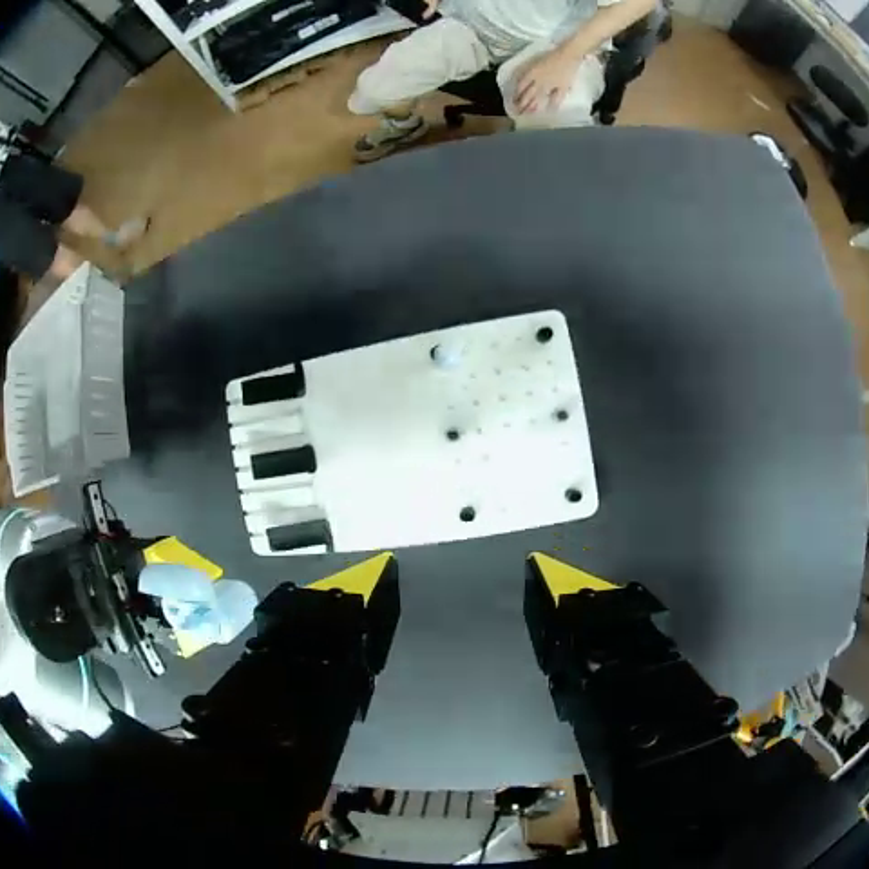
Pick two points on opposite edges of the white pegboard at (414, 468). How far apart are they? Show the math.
True span ≈ 15.9 cm
Opposite edges: (392, 340), (427, 542)
Span in the image = √((427 − 392)² + (542 − 340)²) = 205 px
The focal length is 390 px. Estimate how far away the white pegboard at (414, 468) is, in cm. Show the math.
Depth = focal length × true span / span in the image = 390 × 15.9 / 205 = 30.2 cm
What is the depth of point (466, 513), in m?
0.278
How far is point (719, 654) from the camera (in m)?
0.279
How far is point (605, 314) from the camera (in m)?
0.291
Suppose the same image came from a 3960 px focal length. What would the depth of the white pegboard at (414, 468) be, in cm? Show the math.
Depth = focal length × true span / span in the image = 3960 × 15.9 / 205 = 307.1 cm
